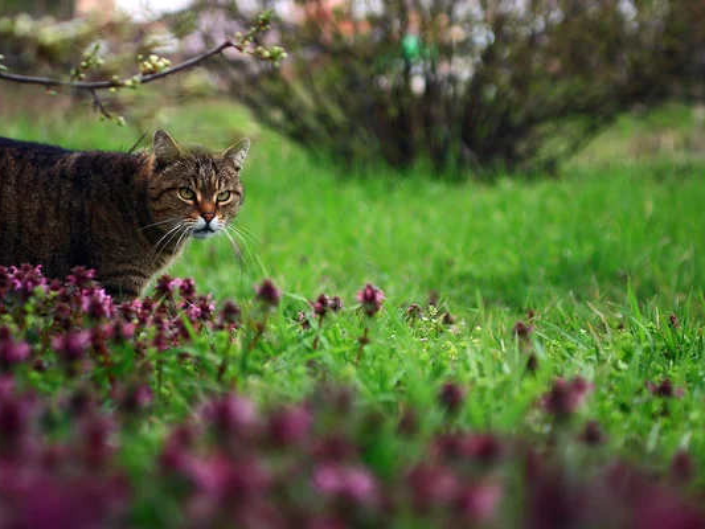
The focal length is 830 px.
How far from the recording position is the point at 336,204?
582cm

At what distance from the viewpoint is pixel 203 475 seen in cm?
132

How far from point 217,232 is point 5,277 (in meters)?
0.93

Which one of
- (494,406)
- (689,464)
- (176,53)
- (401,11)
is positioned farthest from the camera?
(176,53)

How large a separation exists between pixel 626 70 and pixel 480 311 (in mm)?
4977

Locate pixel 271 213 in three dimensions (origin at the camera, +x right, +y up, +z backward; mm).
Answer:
(-550, 347, -5637)

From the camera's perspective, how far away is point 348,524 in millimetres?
1304

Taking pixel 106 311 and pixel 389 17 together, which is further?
pixel 389 17

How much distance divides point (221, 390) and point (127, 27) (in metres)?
5.52

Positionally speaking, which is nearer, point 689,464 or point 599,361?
point 689,464

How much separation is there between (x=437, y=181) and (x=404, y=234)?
165 centimetres

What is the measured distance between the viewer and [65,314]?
87.5 inches

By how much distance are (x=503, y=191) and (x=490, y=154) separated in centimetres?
109

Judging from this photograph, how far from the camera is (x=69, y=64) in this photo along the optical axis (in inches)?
287

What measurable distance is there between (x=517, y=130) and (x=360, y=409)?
210 inches

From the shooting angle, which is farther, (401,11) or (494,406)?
(401,11)

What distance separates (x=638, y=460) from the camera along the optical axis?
1.87 m

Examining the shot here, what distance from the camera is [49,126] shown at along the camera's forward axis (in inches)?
320

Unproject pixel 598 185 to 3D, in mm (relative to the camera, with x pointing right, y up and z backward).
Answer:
(1867, 597, -6318)

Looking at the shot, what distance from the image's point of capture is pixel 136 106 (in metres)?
7.40

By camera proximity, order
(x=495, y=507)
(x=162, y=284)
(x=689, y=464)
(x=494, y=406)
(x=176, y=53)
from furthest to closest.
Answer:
(x=176, y=53), (x=162, y=284), (x=494, y=406), (x=689, y=464), (x=495, y=507)

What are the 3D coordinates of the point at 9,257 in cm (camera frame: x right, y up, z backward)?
(-122, 3, -292)

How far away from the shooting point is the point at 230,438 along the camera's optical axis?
1406 millimetres
